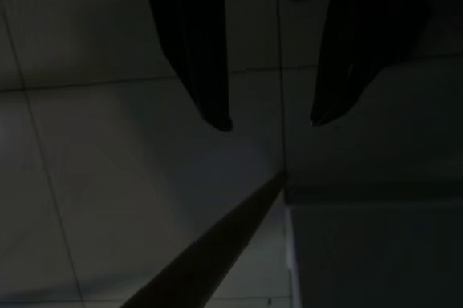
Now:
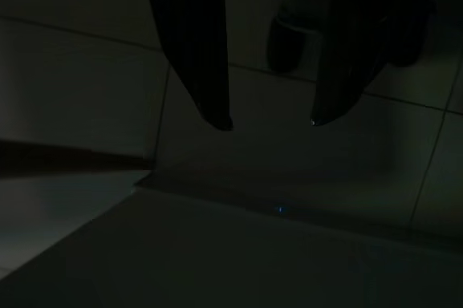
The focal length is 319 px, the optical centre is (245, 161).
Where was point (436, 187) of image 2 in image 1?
out of view
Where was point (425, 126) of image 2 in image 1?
out of view
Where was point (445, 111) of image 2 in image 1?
out of view
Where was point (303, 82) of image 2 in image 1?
[436, 60]
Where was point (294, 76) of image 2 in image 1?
[425, 57]
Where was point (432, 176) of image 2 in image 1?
out of view
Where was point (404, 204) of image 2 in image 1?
out of view
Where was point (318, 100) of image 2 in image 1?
on the gripper
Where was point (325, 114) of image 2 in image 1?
on the gripper
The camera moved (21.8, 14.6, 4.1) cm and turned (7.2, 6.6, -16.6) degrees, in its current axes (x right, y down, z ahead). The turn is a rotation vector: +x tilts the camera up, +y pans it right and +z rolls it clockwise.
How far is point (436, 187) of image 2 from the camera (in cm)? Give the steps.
In image 1: out of view, so can't triangulate
Depth by eye ≈ 67.2 cm
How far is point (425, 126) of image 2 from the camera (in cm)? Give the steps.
In image 1: out of view, so can't triangulate
Depth by eye ≈ 64.1 cm
